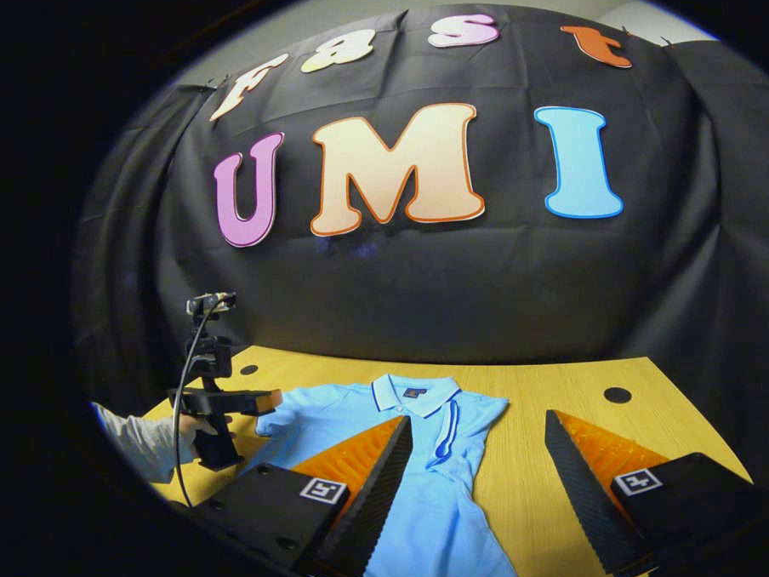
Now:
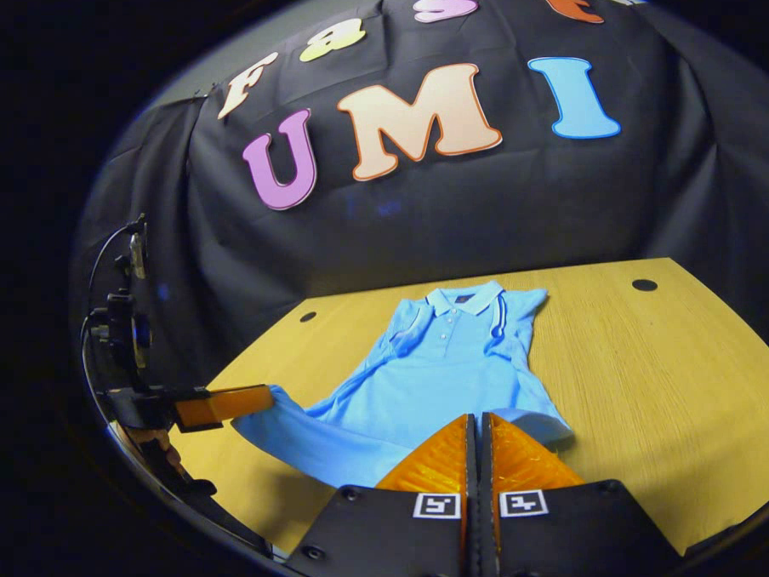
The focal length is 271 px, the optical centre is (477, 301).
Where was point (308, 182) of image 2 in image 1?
[265, 223]
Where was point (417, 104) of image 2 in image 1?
[396, 149]
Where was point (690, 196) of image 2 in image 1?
[682, 285]
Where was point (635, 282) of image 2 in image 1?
[607, 391]
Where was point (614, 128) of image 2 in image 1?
[616, 206]
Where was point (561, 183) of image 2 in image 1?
[543, 269]
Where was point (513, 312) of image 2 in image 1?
[465, 424]
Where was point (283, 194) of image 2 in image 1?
[240, 229]
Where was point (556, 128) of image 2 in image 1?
[550, 201]
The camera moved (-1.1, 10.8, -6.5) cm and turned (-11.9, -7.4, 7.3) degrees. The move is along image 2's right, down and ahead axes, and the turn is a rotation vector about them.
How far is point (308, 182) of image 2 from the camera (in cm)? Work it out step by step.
Match in image 1: (265, 223)
Lens distortion: too large to triangulate
Estimated depth ~ 52.7 cm
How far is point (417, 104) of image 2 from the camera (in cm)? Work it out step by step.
Match in image 1: (396, 149)
Lens distortion: too large to triangulate
Estimated depth ~ 45.4 cm
